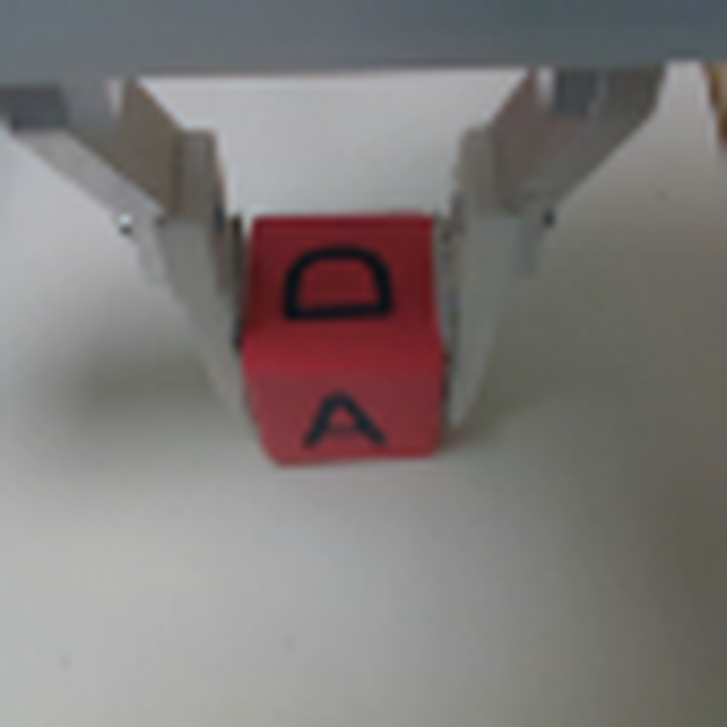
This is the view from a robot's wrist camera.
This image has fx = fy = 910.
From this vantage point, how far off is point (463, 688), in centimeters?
16.2 centimeters from the camera.
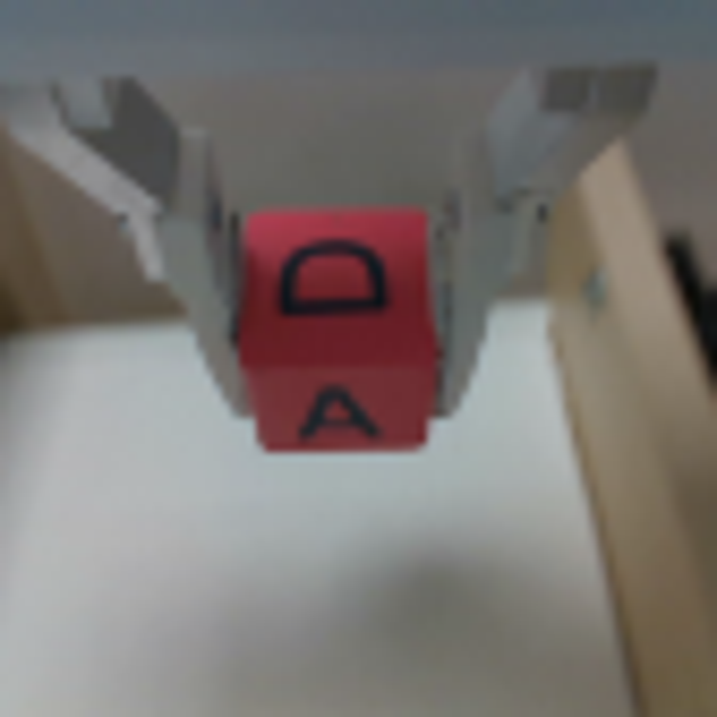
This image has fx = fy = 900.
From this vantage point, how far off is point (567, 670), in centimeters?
23.4 centimeters from the camera.
